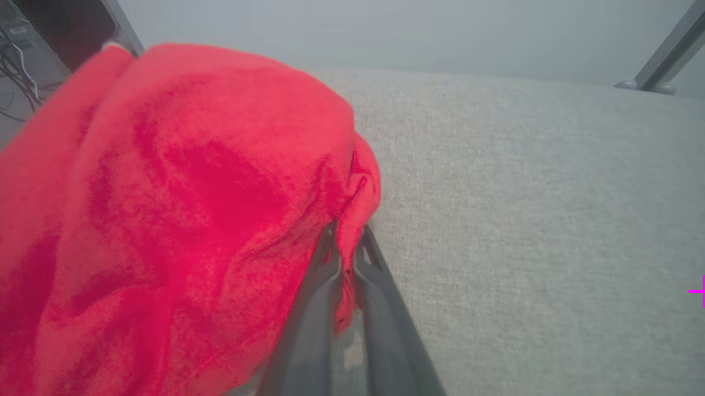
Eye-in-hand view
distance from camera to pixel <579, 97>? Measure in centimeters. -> 22
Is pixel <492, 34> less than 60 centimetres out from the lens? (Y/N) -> Y
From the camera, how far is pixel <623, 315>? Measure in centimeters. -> 12
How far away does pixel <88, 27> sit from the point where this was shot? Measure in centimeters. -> 113
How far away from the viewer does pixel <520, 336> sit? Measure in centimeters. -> 12
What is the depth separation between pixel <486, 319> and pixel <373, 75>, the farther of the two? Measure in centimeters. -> 14
